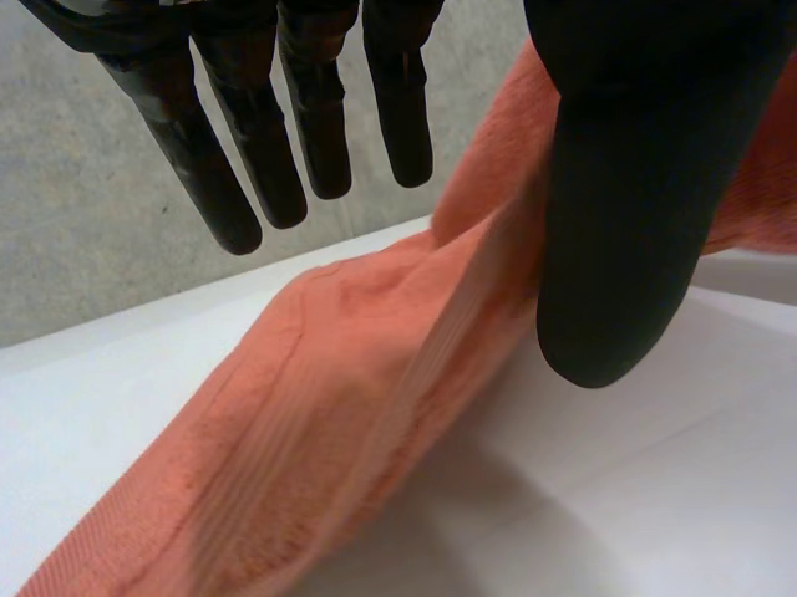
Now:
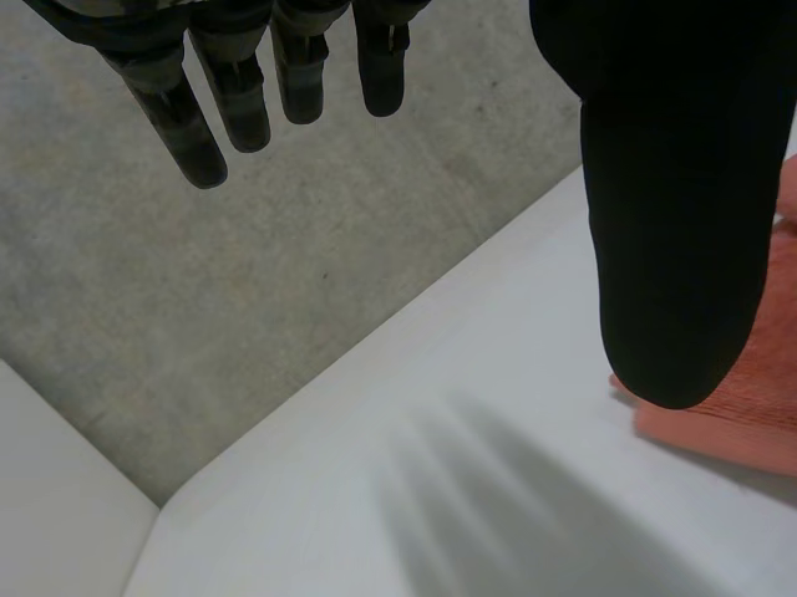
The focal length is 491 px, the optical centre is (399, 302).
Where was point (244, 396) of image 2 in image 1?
[20, 305]
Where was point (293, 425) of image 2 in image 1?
[51, 353]
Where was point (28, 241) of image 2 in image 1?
out of view
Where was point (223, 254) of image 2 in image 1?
[49, 140]
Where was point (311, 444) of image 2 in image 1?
[46, 377]
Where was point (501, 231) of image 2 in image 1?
[369, 234]
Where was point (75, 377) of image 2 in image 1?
out of view
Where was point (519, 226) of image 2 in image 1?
[385, 235]
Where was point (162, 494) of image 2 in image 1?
out of view
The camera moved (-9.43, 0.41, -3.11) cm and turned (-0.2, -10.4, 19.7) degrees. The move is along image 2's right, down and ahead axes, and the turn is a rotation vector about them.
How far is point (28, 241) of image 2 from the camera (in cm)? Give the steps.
Match in image 1: out of view, so can't triangulate
Estimated depth ≈ 56.5 cm
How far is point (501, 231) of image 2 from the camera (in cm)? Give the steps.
Match in image 1: (369, 234)
Lens distortion: small
Corrected for the turn = (369, 234) rotated by (0.2, 10.4, -19.7) degrees = (435, 231)
Shift in x = 435 - 501 = -66 px
Pixels from centre = 435 - 399 = 36 px
Depth = (focal length × move right - pixels from centre × move ahead) / shift = (491 × (-9.43) - 36 × (-3.11)) / (-66) = (-4630.13 - (-111.96)) / (-66) = -4518.17 / (-66) = 68.5 cm
